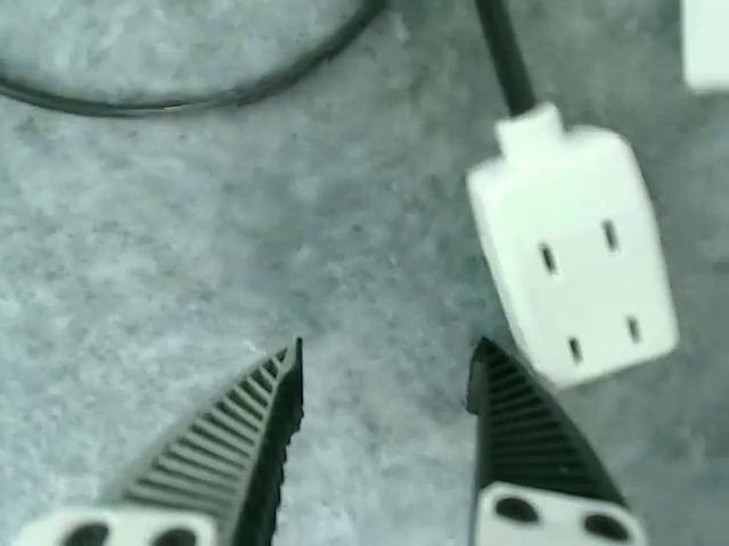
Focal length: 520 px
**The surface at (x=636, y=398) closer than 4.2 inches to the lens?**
no

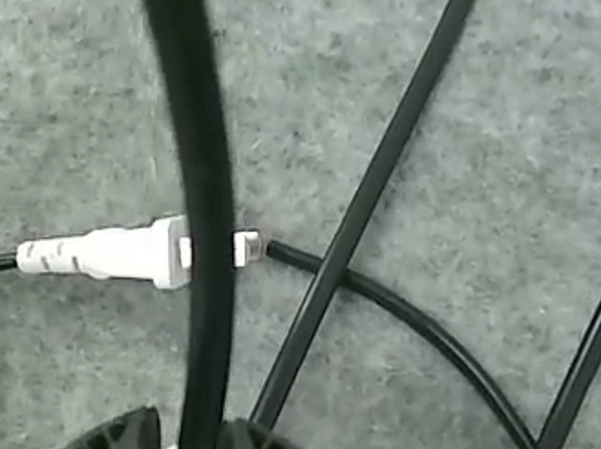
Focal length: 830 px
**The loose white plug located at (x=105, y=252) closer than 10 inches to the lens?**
yes

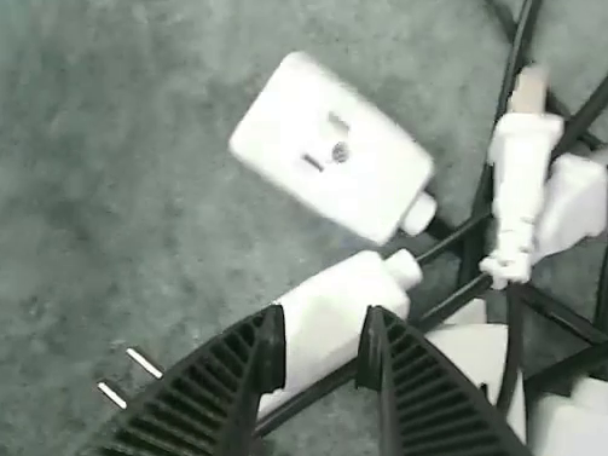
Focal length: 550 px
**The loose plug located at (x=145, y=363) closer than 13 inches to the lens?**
yes

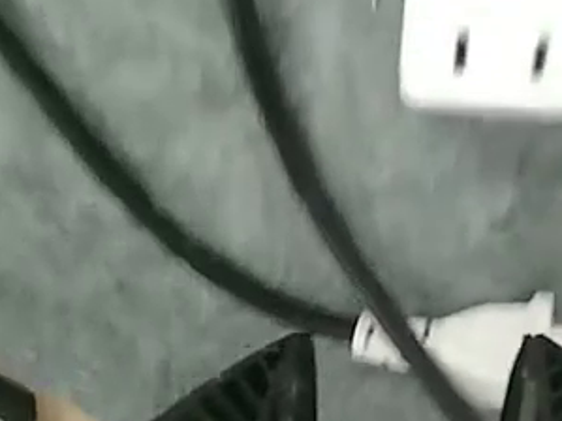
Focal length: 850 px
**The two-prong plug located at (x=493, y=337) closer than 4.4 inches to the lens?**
no

